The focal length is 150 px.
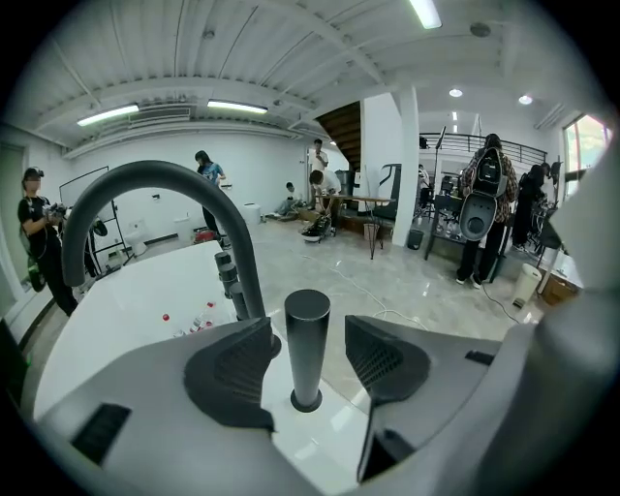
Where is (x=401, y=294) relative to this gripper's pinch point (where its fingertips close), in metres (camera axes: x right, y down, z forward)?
(0.839, 0.377, 1.084)

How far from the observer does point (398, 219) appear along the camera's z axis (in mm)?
2210

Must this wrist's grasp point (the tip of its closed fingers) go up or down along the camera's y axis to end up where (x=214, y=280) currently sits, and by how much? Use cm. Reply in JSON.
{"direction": "down", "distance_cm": 9.3}

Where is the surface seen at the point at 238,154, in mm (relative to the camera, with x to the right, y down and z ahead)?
(-1980, -2598, 3444)

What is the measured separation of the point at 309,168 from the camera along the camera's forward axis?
16.743 ft

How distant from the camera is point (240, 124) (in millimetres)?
2892

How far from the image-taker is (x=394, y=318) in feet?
3.102

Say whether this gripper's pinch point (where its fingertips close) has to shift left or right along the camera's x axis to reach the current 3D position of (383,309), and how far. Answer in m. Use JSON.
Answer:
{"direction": "right", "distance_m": 0.574}

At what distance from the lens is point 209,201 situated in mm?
121

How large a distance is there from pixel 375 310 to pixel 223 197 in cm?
123.0

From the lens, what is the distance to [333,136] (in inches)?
143.12

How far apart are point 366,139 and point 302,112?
191.0 centimetres

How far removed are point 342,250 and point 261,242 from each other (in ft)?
4.629

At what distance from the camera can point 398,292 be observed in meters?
1.222

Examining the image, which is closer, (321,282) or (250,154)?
(321,282)

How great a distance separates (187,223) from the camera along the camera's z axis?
2519mm

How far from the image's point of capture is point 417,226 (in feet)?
7.261

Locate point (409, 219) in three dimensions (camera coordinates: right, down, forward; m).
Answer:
(1.625, -0.462, 2.110)

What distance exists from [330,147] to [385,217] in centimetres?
359.4

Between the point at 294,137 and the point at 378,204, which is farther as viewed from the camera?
the point at 294,137

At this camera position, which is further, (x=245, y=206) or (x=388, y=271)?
(x=245, y=206)

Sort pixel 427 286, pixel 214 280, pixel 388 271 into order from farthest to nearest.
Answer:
pixel 388 271, pixel 427 286, pixel 214 280

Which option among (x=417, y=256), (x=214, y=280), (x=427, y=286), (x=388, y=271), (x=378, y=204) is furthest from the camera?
(x=378, y=204)

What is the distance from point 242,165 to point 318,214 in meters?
2.597

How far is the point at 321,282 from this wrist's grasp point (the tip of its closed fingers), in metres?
1.360

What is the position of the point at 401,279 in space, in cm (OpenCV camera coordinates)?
(97.6, 34.1, 139.8)

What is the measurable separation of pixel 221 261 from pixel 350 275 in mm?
1345
